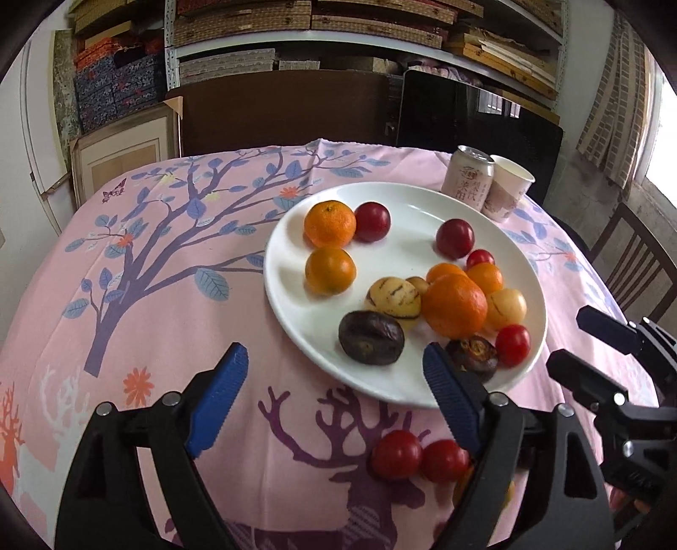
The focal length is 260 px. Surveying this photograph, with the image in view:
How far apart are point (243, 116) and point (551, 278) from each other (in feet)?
3.49

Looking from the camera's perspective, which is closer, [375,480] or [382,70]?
[375,480]

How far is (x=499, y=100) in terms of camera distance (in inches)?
29.27

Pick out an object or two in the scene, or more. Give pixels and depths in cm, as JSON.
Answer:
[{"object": "pink tree-and-deer tablecloth", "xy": [169, 262], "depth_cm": 22.7}]

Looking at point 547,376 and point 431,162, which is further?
point 431,162

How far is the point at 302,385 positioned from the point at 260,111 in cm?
101.5

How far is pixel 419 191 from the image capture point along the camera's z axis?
295 millimetres

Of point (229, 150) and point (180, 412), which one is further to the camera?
point (229, 150)

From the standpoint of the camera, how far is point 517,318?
16.3cm

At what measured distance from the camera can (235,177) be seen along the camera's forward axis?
35.2 cm

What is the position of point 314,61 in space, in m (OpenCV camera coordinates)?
(-0.080, -0.867, 0.769)

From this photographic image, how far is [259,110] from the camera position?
0.82 meters

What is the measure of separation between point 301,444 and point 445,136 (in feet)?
3.67

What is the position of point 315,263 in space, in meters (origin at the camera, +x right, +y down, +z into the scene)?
(-0.014, -0.011, 0.192)

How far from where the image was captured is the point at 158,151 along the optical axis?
2.522 feet

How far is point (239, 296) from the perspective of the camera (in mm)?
209

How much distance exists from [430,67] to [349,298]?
1181mm

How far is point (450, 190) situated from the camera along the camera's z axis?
1.023 ft
